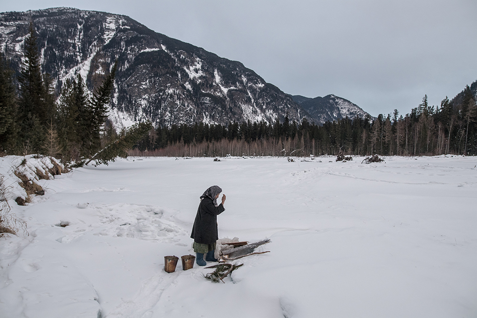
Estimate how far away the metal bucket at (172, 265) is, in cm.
446.1
